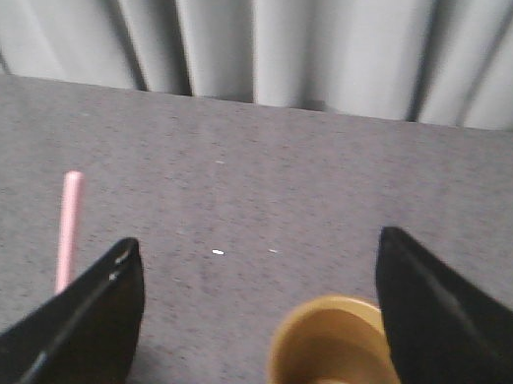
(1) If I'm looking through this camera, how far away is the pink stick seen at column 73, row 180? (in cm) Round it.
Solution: 25 centimeters
